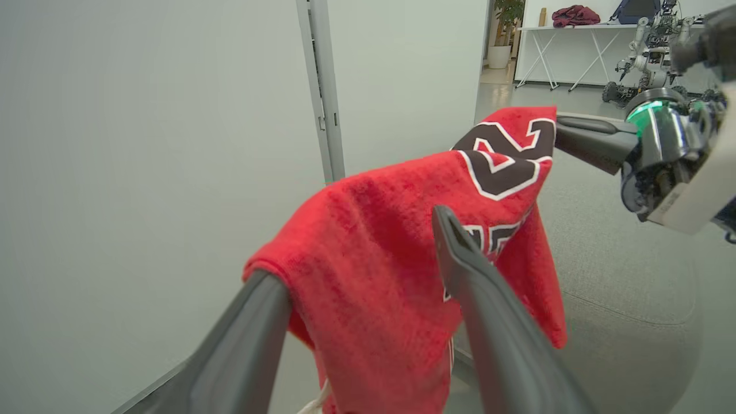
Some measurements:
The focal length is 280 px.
Input: State how much farther from the camera the point at 470,31 is than the point at 136,279. Roughly is fine.
Output: 709 mm
Input: Checking: how far is the point at 558,165 from my camera right now? Roughly is fine.
Output: 677 mm
Input: What's the z-distance of the point at 194,27 from the camera? Roughly is fine.
Output: 459 mm
